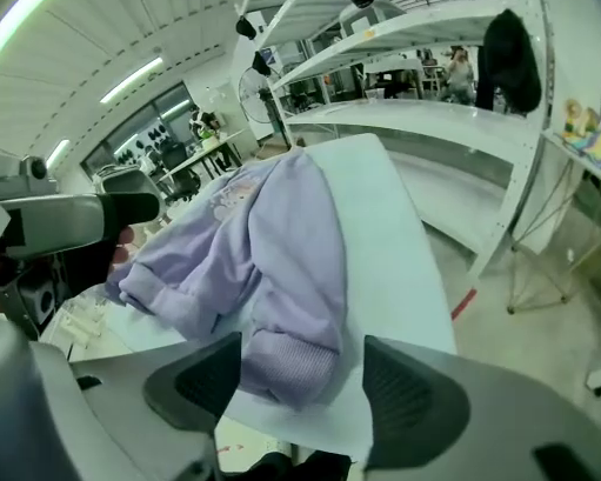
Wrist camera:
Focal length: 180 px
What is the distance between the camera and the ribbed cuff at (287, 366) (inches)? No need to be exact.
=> Close to 4 inches.
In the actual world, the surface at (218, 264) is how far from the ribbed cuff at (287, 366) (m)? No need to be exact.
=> approx 0.14 metres
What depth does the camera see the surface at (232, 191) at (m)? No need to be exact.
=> It's 0.38 metres away.
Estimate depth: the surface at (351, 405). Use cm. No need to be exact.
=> The camera is 9 centimetres from the surface at (351, 405).
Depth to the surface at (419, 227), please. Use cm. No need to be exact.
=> Roughly 17 centimetres from the viewpoint.
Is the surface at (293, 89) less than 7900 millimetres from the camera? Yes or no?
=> Yes.
